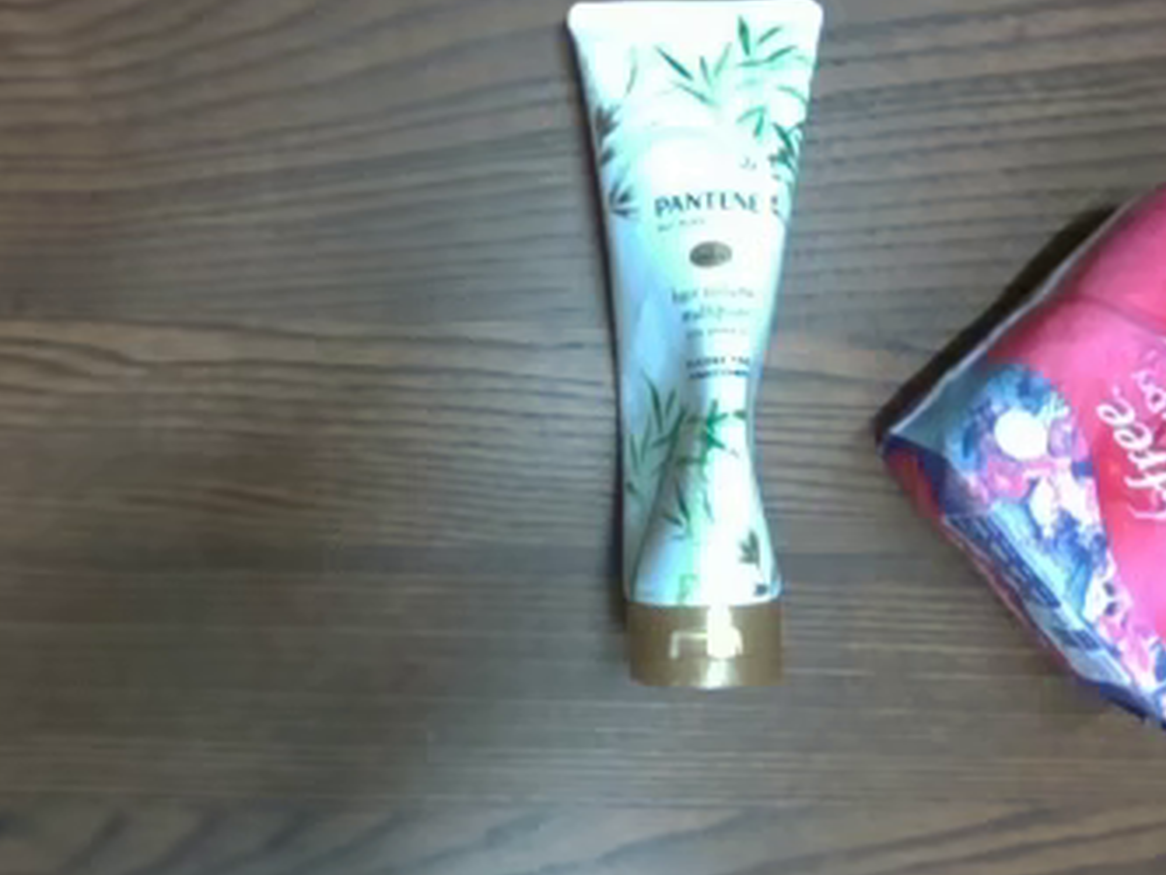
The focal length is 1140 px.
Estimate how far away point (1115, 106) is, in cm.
37.9
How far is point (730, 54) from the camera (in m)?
0.34
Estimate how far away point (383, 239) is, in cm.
36.7
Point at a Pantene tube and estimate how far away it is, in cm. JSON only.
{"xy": [691, 64], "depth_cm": 34.3}
